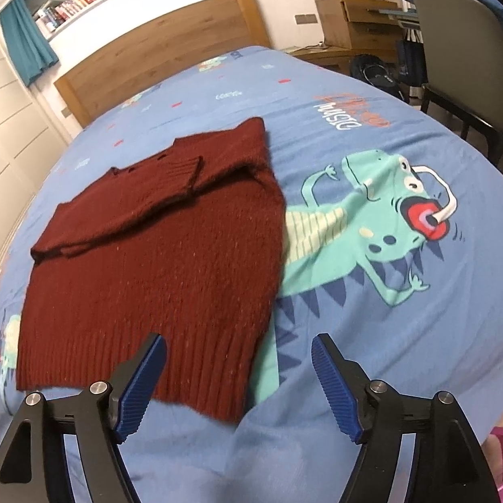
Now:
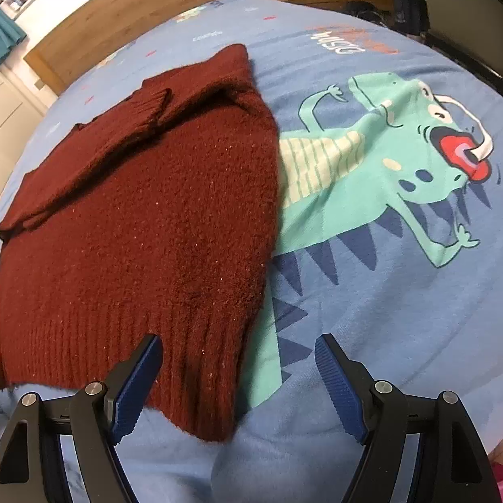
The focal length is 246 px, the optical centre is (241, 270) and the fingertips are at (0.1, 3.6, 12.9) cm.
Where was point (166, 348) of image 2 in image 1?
[198, 355]
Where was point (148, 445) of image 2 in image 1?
[169, 436]
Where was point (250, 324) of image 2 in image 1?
[259, 340]
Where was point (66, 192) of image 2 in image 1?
[112, 232]
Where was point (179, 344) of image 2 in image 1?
[210, 352]
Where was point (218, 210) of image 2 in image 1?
[240, 264]
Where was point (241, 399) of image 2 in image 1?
[250, 394]
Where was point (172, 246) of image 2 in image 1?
[207, 286]
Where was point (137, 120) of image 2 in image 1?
[177, 183]
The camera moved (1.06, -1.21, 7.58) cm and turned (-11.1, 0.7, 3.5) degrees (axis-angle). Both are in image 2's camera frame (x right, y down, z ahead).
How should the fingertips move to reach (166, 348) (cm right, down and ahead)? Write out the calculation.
Match in image 1: (198, 355)
Lens distortion: small
Corrected for the turn = (198, 355) rotated by (11.1, -0.7, -3.5) degrees = (201, 307)
Disparity in y = 307 - 348 = -41 px
Pixels from centre = 307 - 270 = 37 px
Depth = (focal length × move down - pixels from centre × move ahead) / disparity = (246 × (-1.21) - 37 × 7.58) / (-41) = (-297.66 - 280.46) / (-41) = -578.12 / (-41) = 14.1 cm
Right of the camera ≈ -4.6 cm
Down from the camera ≈ 4.8 cm
Offset = (right, down, depth) - fingertips = (-4.6, 4.8, 14.1) - (0.1, 3.6, 12.9) = (-4.7, 1.2, 1.2) cm
Between the fingers? maybe
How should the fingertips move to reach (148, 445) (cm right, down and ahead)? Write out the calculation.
Match in image 1: (169, 436)
Lens distortion: too large to triangulate
Depth by eye ≈ 14.9 cm
Right of the camera ≈ -7.4 cm
Down from the camera ≈ 13.9 cm
Offset = (right, down, depth) - fingertips = (-7.4, 13.9, 14.9) - (0.1, 3.6, 12.9) = (-7.5, 10.3, 2.0) cm
Between the fingers? no
